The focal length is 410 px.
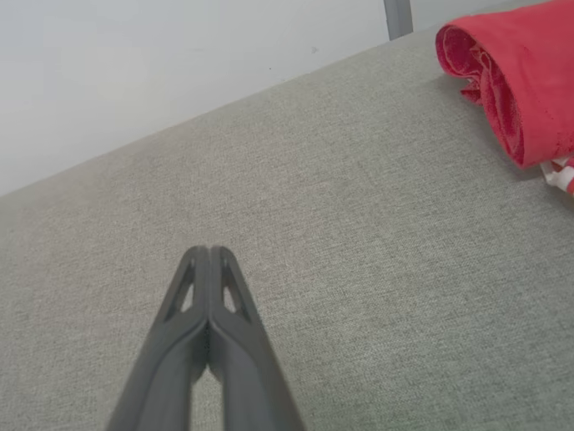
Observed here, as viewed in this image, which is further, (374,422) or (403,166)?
(403,166)

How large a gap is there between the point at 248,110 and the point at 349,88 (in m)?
0.083

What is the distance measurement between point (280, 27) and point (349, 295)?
45.3 centimetres

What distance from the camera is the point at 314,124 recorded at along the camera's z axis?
29.6 centimetres

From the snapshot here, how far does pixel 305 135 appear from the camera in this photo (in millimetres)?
290

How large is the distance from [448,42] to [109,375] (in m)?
0.280

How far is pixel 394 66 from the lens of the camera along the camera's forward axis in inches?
12.73

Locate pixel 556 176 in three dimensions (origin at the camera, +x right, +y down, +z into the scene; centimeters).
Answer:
(11.8, -1.8, 20.5)

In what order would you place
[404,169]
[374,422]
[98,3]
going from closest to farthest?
1. [374,422]
2. [404,169]
3. [98,3]

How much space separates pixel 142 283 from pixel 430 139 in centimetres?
18.6

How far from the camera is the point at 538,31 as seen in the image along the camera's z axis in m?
0.238

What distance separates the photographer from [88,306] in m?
0.233

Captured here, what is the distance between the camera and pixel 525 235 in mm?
196

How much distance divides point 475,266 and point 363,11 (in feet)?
1.550

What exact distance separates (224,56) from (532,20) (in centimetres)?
38.9

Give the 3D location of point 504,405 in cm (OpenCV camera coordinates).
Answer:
(7.2, 6.4, 15.8)

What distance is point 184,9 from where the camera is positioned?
0.499 meters

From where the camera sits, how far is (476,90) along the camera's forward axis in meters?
0.269

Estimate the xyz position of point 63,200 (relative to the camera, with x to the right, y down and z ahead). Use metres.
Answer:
(-0.197, -0.011, 0.333)

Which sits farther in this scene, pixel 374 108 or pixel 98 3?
pixel 98 3

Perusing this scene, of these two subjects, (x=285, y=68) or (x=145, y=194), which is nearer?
(x=145, y=194)

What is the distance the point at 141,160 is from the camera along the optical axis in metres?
0.337

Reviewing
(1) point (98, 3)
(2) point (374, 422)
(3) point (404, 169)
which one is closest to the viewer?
(2) point (374, 422)
